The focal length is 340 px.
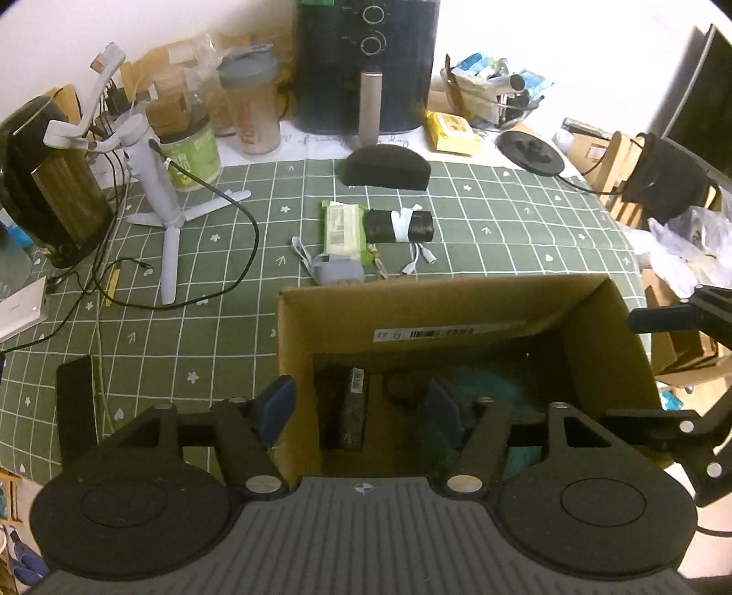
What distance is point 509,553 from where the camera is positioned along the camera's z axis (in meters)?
0.04

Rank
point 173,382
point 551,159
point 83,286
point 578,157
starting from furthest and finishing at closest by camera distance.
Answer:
point 578,157 → point 551,159 → point 83,286 → point 173,382

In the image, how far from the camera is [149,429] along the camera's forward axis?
76 millimetres

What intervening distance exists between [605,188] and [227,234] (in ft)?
2.42

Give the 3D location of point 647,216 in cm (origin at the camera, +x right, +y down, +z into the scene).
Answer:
(71.2, -22.2, 60.7)

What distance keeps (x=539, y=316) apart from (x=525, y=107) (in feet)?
1.71

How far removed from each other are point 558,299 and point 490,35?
82.9cm

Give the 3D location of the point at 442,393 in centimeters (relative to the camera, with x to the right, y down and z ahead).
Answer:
(2.9, 3.2, 11.9)

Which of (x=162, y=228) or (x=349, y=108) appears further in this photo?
(x=349, y=108)

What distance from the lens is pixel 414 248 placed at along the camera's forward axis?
44.1cm

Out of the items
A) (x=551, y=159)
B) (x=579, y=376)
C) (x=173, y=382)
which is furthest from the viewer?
(x=551, y=159)

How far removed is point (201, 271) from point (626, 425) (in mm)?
449

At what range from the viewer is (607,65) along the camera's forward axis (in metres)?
0.64

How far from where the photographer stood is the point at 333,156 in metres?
0.54

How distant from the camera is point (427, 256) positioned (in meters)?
0.43

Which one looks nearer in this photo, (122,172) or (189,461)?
(189,461)

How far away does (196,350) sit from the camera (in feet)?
1.15

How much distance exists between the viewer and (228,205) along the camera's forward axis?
465 millimetres

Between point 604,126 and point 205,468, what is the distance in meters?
1.38

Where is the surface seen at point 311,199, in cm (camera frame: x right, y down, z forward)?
(-7.6, -15.4, 47.8)

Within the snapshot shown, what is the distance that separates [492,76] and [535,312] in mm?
534

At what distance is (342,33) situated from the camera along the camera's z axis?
39.2 cm

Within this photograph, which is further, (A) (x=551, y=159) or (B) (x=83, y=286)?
(A) (x=551, y=159)
